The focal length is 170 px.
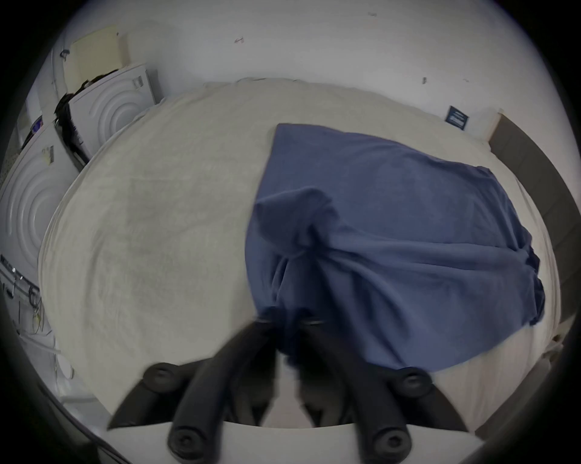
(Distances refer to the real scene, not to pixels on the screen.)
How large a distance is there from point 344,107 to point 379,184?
305mm

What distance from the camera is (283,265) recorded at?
132mm

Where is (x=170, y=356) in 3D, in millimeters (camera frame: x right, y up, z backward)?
(-94, -97, -89)

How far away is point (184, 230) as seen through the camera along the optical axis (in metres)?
0.149

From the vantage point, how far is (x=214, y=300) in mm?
117

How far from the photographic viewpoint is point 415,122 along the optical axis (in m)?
0.369

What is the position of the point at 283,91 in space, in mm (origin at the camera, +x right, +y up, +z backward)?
(-23, 452, -427)

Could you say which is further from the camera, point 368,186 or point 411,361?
point 368,186

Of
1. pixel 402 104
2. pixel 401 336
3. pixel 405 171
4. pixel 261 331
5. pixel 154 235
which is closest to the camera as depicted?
pixel 261 331

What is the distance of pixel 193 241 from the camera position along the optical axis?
0.469ft

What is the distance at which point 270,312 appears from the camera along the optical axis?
103mm

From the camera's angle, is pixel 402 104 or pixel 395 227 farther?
pixel 402 104

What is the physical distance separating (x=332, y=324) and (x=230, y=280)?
0.085m

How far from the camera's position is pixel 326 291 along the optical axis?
0.416 feet

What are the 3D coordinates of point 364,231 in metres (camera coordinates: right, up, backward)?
(0.068, 0.002, -0.149)

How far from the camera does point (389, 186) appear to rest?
0.181 meters

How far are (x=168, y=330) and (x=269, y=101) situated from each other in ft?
1.580

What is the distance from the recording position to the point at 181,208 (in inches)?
6.41

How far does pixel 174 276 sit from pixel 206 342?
0.063 m

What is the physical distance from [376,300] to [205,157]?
26.5cm

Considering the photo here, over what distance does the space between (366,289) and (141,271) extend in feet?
0.680

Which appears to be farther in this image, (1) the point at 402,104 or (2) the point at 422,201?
(1) the point at 402,104

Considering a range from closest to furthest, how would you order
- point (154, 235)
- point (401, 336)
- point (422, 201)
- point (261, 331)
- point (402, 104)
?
point (261, 331)
point (401, 336)
point (154, 235)
point (422, 201)
point (402, 104)
